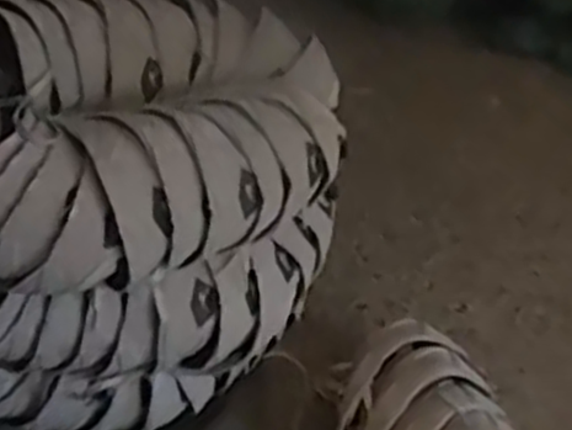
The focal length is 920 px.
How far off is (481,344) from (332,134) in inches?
16.90

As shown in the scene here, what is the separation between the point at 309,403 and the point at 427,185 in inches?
18.47

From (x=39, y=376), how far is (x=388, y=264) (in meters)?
0.53

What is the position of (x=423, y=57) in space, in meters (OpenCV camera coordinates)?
(0.260, -0.299, 1.743)

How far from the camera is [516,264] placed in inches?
51.22

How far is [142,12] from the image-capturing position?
924 mm

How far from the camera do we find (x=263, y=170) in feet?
2.73

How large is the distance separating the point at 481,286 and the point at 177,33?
56.0 cm

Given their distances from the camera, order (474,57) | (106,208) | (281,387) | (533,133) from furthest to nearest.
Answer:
1. (474,57)
2. (533,133)
3. (281,387)
4. (106,208)

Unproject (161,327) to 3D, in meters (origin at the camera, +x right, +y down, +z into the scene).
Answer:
(-0.117, 0.104, 0.864)

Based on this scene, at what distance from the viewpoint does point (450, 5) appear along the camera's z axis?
1.80 metres

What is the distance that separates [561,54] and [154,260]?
121.2cm

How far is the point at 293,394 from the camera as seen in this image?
3.516ft

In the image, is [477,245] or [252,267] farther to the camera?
[477,245]

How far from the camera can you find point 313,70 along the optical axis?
0.97 m

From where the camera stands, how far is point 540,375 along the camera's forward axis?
116.1 centimetres

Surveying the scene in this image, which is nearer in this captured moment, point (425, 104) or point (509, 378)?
point (509, 378)

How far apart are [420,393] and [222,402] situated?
0.22 meters

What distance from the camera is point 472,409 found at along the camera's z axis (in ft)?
3.05

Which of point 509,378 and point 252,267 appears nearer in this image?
point 252,267

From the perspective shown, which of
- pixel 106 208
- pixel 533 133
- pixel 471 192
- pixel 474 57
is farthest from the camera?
pixel 474 57

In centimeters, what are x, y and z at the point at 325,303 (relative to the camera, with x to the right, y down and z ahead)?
(4.9, 11.1, 118.4)

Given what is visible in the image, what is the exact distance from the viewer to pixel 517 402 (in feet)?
3.71
